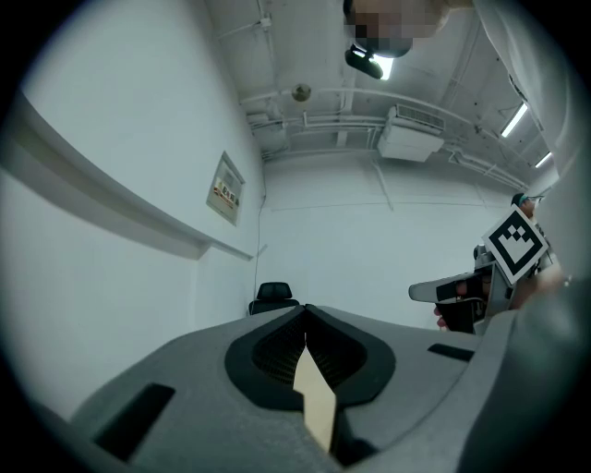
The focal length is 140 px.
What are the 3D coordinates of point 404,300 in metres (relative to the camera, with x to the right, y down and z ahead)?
(1.173, 0.708, 1.247)

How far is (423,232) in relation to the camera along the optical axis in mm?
1459

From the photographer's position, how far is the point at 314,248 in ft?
5.03

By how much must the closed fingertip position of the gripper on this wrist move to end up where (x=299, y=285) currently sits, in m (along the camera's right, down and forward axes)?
(0.004, 0.452, 1.303)

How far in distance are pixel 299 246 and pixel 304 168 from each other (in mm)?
1169

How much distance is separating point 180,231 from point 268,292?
3.072 ft

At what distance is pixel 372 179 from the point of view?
1779 millimetres

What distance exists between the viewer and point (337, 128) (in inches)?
63.19

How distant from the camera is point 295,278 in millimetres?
1438

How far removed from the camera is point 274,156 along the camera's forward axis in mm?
1934

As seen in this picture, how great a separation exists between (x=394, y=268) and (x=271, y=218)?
61.30 inches

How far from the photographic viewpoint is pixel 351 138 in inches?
71.68

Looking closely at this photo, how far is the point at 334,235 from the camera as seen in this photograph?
1.57 meters

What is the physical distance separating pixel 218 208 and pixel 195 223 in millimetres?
318

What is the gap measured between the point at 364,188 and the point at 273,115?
59.02 inches

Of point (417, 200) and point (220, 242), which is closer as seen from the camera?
point (220, 242)

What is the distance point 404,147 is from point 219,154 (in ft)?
7.46

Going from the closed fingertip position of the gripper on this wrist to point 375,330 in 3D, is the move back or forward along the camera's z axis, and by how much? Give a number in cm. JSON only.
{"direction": "back", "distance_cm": 4.7}

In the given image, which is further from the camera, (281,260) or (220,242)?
(281,260)

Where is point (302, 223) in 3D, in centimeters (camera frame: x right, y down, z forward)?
(4.6, -16.0, 164.4)

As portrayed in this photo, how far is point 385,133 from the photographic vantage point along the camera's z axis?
1.48 meters

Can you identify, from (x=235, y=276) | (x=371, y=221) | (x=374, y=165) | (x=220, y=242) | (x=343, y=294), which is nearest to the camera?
(x=220, y=242)

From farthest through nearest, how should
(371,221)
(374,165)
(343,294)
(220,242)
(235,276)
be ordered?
(374,165), (371,221), (343,294), (235,276), (220,242)

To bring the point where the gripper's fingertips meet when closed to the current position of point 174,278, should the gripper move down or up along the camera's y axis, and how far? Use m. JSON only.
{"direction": "down", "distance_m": 0.196}

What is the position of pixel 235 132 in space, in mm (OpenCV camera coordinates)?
(-628, -1032, 1128)

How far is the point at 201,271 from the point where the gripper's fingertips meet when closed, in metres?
1.02

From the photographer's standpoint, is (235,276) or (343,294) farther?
(343,294)
